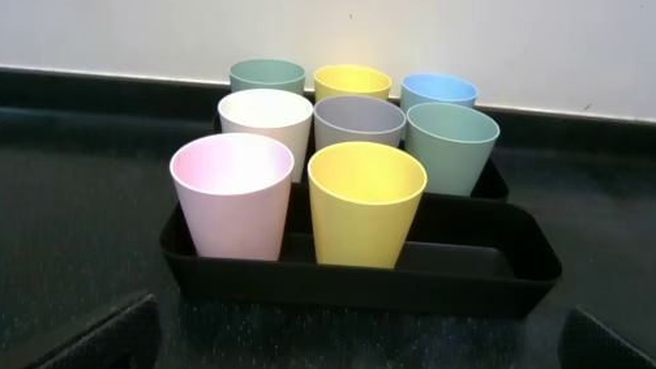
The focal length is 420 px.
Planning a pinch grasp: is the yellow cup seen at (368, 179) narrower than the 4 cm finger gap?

No

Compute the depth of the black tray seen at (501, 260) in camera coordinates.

33 cm

